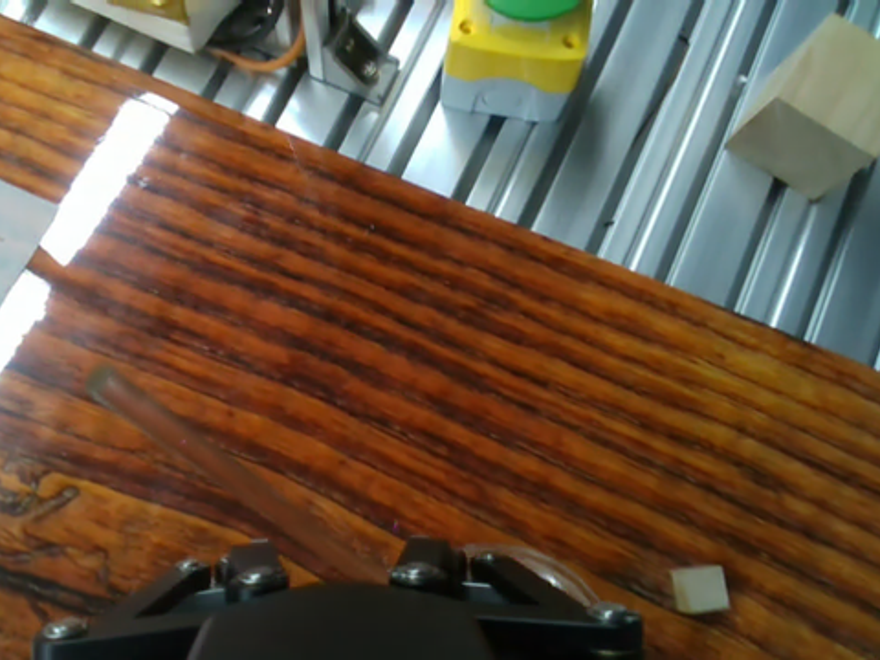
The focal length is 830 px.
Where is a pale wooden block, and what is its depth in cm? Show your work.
Location: (701, 585)
Opposite edges: (676, 593), (725, 586)
Apparent span = sqrt((725 - 676)**2 + (593 - 586)**2) = 49 px
Real span ~ 2.3 cm
Depth = focal length * real span / apparent span = 830 * 2.3 / 49 = 39.0 cm
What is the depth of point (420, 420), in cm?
43.6
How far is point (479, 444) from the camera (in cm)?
43.3
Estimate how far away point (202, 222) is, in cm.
46.3
